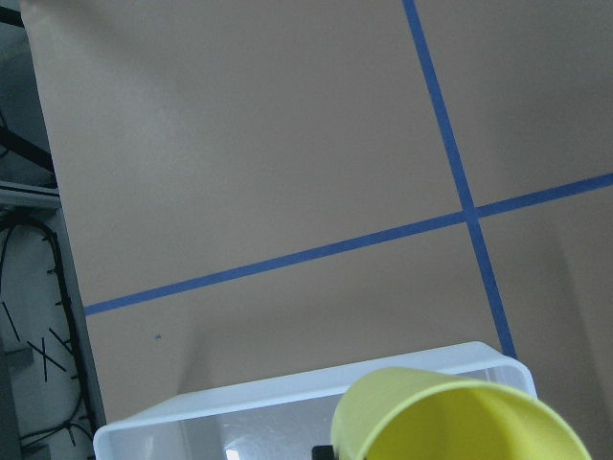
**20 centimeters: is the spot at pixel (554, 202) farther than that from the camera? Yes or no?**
Yes

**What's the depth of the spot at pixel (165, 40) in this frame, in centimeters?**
45.6 centimeters

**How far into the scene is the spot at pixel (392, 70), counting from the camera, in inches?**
15.8 inches

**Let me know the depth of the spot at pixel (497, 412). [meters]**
0.193 meters

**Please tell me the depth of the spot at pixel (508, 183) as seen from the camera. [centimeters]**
37.7 centimeters

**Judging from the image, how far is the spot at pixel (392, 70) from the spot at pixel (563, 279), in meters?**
0.231 meters

